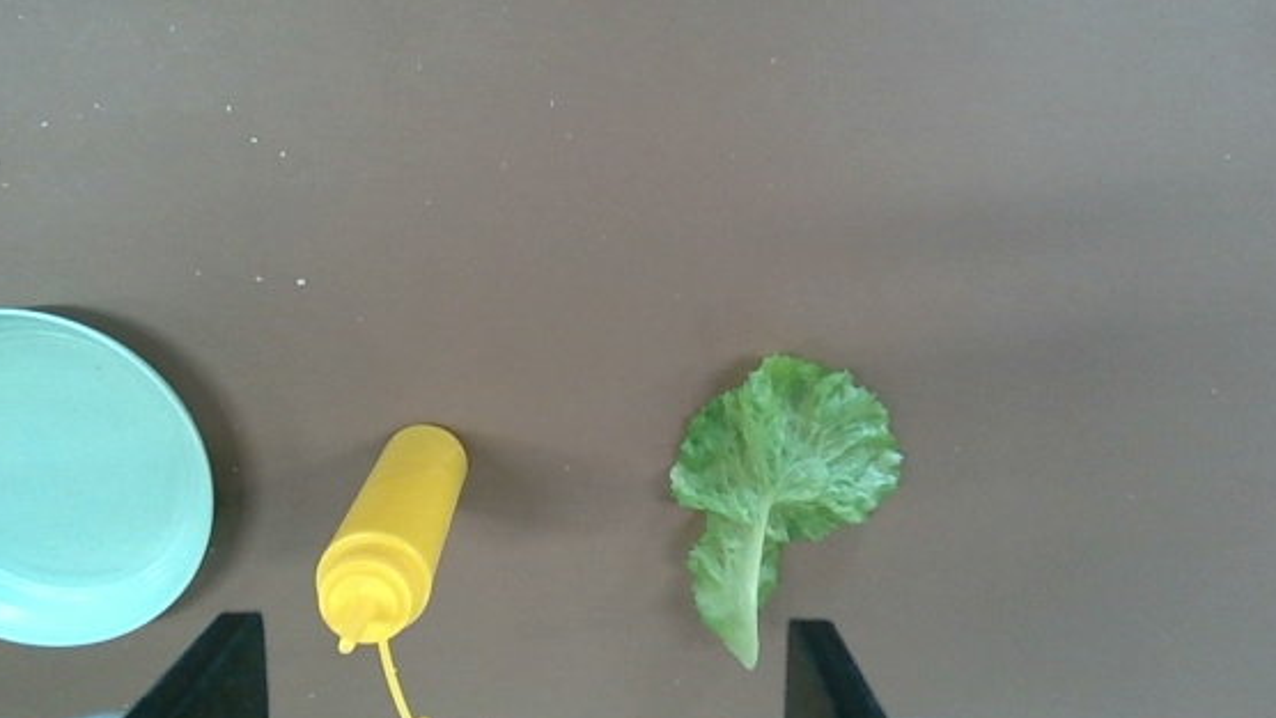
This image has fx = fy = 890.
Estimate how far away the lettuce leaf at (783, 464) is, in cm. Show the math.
True size ≈ 14.3 cm
Endpoints: (693, 580), (852, 378)
Apparent size = √((852 − 693)² + (580 − 378)²) = 257 px
Distance from the camera = focal length × true size ÷ apparent size = 890 × 14.3 ÷ 257 = 49.5 cm
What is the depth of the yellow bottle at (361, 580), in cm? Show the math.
True size ≈ 4.6 cm
Endpoints: (316, 574), (430, 589)
Apparent size = √((430 − 316)² + (589 − 574)²) = 115 px
Distance from the camera = focal length × true size ÷ apparent size = 890 × 4.6 ÷ 115 = 35.6 cm
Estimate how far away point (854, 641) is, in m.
0.528
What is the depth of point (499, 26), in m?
0.442
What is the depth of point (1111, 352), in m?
0.482
